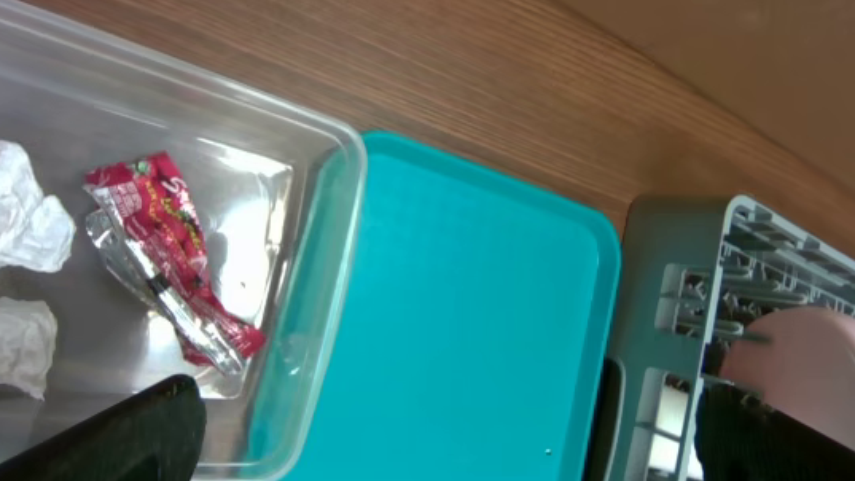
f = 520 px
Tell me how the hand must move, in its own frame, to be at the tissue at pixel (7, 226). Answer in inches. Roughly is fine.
9 in to the left, then 2 in down, then 6 in forward
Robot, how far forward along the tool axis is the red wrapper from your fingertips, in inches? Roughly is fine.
about 8 in
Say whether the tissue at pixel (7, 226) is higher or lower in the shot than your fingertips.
higher
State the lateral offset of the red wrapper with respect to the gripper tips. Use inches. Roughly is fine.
7 in to the left
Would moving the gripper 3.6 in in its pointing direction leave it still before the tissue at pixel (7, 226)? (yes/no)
yes
